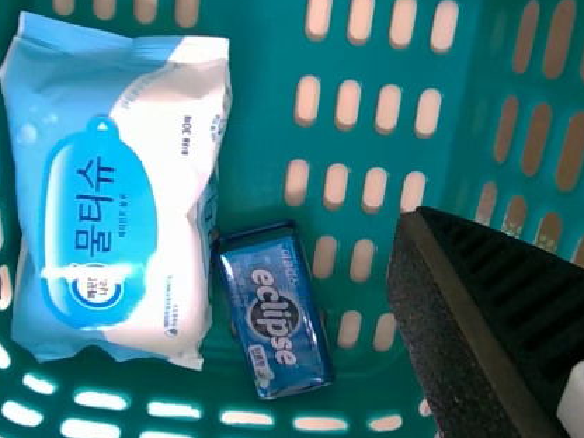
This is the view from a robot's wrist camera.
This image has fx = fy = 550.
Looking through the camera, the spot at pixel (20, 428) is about 22.6 centimetres away.
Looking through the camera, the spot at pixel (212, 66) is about 20.1 centimetres away.
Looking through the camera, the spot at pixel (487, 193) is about 22.6 centimetres away.
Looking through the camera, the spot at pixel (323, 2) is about 22.7 centimetres away.
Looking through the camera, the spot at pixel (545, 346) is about 8.2 centimetres away.
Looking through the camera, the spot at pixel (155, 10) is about 22.2 centimetres away.
